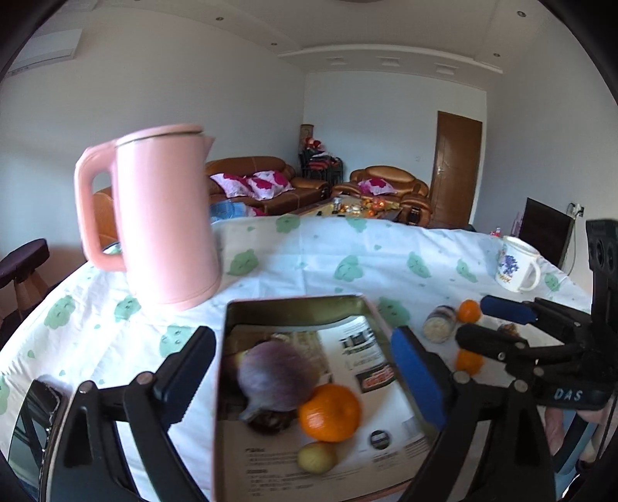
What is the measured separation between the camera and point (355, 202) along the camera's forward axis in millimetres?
2391

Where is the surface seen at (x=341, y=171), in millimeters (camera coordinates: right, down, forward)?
(741, -1745, 4173)

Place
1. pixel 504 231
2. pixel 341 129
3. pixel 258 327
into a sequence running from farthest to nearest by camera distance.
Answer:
pixel 341 129 → pixel 504 231 → pixel 258 327

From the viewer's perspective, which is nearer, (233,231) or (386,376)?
(386,376)

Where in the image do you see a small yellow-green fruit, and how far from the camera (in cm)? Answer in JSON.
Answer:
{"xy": [316, 458], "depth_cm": 11.6}

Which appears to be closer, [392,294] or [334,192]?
[392,294]

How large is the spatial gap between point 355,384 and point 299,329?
9.1 centimetres

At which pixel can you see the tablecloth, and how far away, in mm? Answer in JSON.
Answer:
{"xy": [348, 247], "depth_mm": 422}

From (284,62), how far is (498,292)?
463.1cm

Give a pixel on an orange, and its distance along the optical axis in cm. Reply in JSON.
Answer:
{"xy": [329, 412], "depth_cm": 13.6}

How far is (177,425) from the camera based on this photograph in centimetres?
14.2

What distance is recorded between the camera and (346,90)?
3.558 meters

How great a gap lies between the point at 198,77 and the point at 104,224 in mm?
2243

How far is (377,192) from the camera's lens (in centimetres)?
326.4

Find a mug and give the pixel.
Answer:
(516, 265)

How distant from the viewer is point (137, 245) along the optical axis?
9.20 inches

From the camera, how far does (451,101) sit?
280.1cm

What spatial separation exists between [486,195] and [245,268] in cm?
415.3

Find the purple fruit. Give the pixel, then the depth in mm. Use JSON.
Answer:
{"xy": [276, 377], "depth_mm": 133}

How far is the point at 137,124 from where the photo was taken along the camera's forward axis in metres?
1.599

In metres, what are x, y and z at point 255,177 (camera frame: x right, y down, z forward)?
(-0.598, -1.105, 2.813)

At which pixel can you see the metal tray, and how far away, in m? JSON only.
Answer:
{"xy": [294, 307], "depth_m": 0.251}

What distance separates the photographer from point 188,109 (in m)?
2.051
